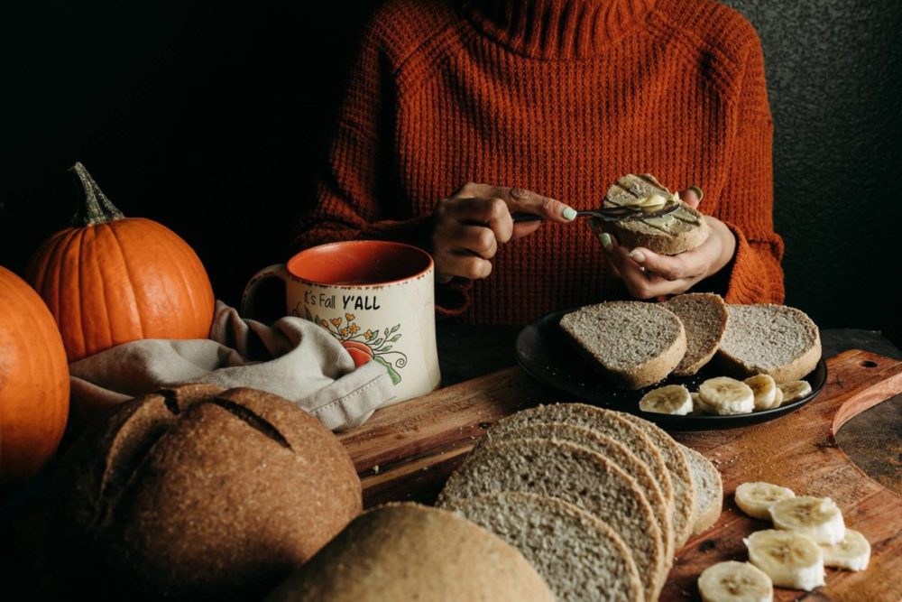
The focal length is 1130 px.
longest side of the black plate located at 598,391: 8.5 inches.
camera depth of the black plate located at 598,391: 32.0 inches.
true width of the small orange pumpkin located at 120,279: 5.3 inches.
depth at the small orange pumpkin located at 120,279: 31.8 inches.
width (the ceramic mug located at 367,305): 3.2 inches.
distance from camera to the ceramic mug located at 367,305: 30.1 inches.
